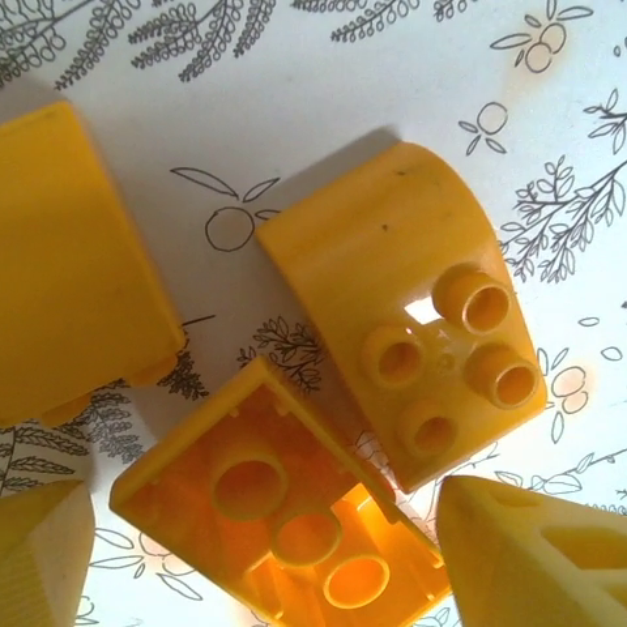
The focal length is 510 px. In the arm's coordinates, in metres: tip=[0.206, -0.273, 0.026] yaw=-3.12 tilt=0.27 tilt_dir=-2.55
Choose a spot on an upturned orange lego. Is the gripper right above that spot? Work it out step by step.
Upturned orange lego: at (277, 503)
Spot straight below the gripper: (264, 500)
Offset right in the image: about 0.000 m
Offset up in the image: about 0.006 m
Image right, in the arm's axes = (cos(yaw), sin(yaw)) = (cos(-3.12), sin(-3.12)) = (-1.000, -0.022)
Image up, in the arm's axes = (-sin(yaw), cos(yaw)) = (0.022, -1.000)
Move = offset right * image right + offset up * image up = 0.000 * (-1.000, -0.022) + 0.006 * (0.022, -1.000) = (0.000, -0.006) m
Goal = tip + move = (0.206, -0.273) + (0.000, -0.006) = (0.206, -0.279) m
Distance to move = sqrt(0.000^2 + (-0.006)^2) = 0.006 m
Lined up (within 0.02 m)? 0.006 < 0.02, so yes
